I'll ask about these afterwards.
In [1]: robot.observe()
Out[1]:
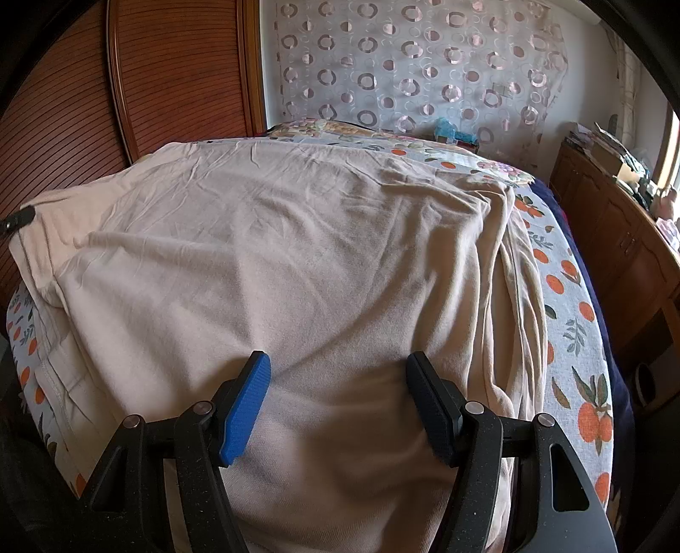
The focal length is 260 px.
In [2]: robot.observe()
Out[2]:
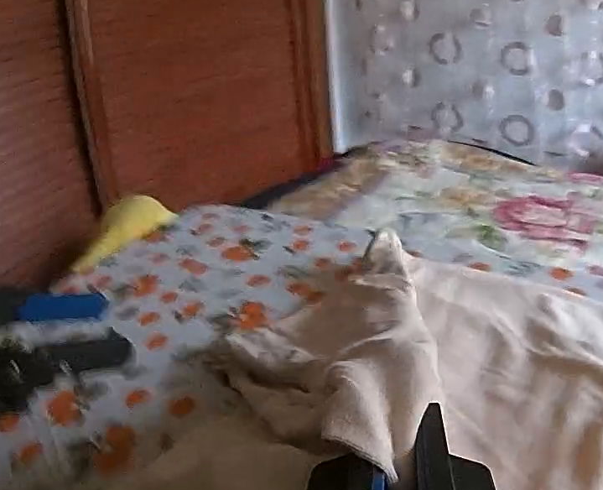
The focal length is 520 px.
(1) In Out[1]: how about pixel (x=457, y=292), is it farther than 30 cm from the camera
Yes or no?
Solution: No
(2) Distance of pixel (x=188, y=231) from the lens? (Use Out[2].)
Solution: I'd say 61.6 cm.
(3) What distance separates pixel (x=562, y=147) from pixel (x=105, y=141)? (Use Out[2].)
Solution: Close to 173.8 cm.
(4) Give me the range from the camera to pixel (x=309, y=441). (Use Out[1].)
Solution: Its depth is about 10.0 cm.
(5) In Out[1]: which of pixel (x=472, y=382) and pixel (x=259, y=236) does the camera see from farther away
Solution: That would be pixel (x=259, y=236).
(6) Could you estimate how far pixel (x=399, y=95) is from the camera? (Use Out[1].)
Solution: Maybe 147.9 cm.
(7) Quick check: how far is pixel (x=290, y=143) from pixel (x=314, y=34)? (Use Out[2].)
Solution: I'd say 33.1 cm.
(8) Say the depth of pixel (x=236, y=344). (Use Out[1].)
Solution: Roughly 12.7 cm.
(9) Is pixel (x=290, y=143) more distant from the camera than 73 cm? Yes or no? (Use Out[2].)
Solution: Yes
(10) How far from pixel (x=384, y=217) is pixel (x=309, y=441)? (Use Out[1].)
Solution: I'd say 15.8 cm.
